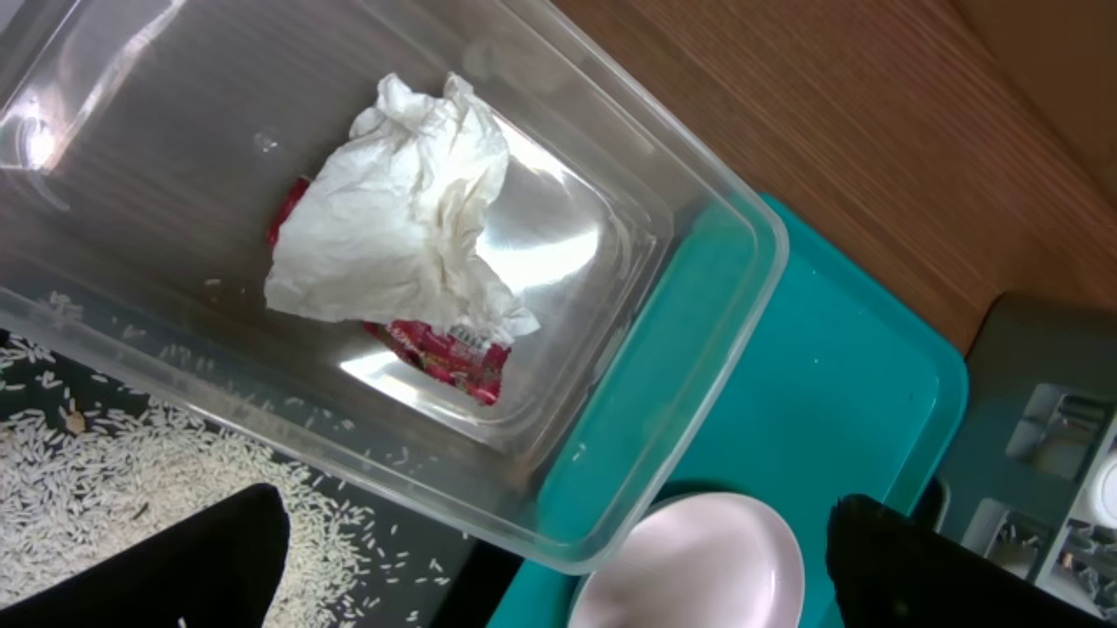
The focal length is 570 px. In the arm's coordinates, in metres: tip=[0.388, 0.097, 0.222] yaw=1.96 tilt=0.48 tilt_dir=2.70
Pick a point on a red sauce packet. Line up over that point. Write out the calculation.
Red sauce packet: pixel (463, 360)
Spot straight below the gripper: (420, 335)
Error right in the picture: about 0.020 m
Error up in the picture: about -0.014 m
Picture right, in the arm's axes = (cos(yaw), sin(yaw)) = (cos(1.96), sin(1.96)) = (-0.379, 0.925)
Picture up, in the arm's axes = (-sin(yaw), cos(yaw)) = (-0.925, -0.379)
Move = error right * picture right + error up * picture up = 0.020 * (-0.379, 0.925) + (-0.014) * (-0.925, -0.379) = (0.005, 0.024) m
New position = tip + move = (0.388, 0.097) + (0.005, 0.024) = (0.393, 0.121) m
Distance to move = sqrt(0.005^2 + 0.024^2) = 0.025 m
Already lined up (within 0.02 m)? 0.025 >= 0.02, so no
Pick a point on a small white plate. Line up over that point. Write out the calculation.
Small white plate: pixel (704, 569)
Spot straight below the gripper: (420, 335)
Error right in the picture: about 0.196 m
Error up in the picture: about -0.186 m
Picture right, in the arm's axes = (cos(yaw), sin(yaw)) = (cos(1.96), sin(1.96)) = (-0.379, 0.925)
Picture up, in the arm's axes = (-sin(yaw), cos(yaw)) = (-0.925, -0.379)
Move = error right * picture right + error up * picture up = 0.196 * (-0.379, 0.925) + (-0.186) * (-0.925, -0.379) = (0.098, 0.252) m
New position = tip + move = (0.388, 0.097) + (0.098, 0.252) = (0.486, 0.349) m
Distance to move = sqrt(0.098^2 + 0.252^2) = 0.270 m
Already lined up (within 0.02 m)? 0.270 >= 0.02, so no
